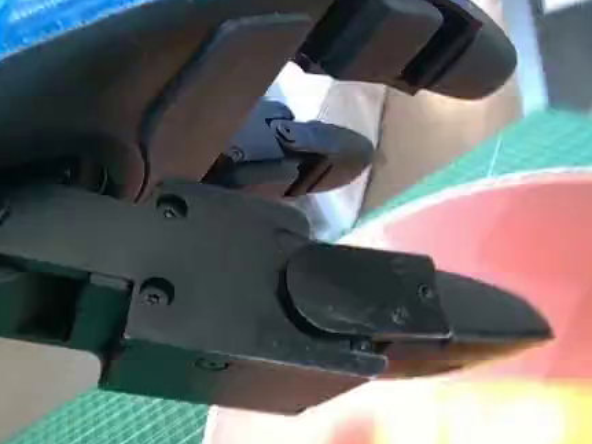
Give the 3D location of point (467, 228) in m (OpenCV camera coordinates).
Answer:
(0.079, 0.003, 0.248)

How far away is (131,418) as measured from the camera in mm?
350

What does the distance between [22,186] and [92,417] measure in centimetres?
35.0

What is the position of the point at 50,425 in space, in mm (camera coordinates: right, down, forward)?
(-176, 145, 379)

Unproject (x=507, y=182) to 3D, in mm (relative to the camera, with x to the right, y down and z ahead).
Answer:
(93, -17, 238)

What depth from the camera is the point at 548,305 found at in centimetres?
23.8

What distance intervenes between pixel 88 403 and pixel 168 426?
0.09m

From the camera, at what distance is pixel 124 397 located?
371mm

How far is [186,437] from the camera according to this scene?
1.039ft

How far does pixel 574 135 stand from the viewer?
1.354ft

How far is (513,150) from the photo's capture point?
432 millimetres

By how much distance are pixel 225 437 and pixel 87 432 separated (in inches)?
8.76

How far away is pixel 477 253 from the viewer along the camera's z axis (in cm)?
24.9

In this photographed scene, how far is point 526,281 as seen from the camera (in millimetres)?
243

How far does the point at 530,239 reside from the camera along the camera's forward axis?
23.9cm

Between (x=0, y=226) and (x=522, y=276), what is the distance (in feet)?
0.75
